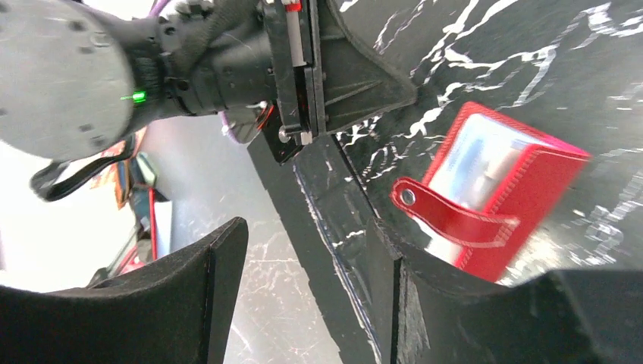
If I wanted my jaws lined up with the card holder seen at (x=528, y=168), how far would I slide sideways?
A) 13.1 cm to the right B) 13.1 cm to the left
A)
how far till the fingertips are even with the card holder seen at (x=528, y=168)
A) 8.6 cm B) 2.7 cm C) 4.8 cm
C)
